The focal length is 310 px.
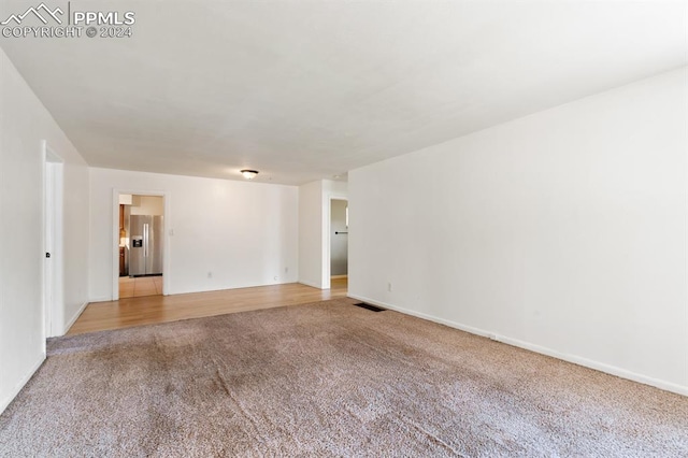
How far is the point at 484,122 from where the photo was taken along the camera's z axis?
3.24m

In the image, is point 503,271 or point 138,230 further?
point 138,230

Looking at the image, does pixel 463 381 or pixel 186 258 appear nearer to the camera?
pixel 463 381

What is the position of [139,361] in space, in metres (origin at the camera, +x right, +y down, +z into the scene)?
(-1.82, 1.18, 2.74)

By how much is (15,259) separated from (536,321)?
4.35 metres

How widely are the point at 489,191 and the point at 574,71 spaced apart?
140 cm

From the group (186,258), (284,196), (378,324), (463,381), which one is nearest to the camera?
(463,381)

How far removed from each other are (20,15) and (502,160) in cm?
384

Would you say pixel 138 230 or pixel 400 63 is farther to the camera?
pixel 138 230

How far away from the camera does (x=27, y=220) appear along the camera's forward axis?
7.77ft

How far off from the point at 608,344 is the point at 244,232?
6.15 m

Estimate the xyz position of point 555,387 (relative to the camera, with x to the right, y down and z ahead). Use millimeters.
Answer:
(1585, 1190, 2311)

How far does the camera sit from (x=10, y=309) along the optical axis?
207 cm

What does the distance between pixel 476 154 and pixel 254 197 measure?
4859mm

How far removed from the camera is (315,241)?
6.75m

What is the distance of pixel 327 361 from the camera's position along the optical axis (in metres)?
2.76

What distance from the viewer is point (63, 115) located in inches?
117

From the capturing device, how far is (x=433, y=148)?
160 inches

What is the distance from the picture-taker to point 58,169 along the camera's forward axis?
3.45 m

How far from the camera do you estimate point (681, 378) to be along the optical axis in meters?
2.22

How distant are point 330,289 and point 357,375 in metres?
3.99

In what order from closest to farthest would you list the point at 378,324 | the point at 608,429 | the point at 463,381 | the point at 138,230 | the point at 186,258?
the point at 608,429 → the point at 463,381 → the point at 378,324 → the point at 186,258 → the point at 138,230

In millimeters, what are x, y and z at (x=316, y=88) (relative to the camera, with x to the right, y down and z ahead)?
(-219, -1119, 2455)
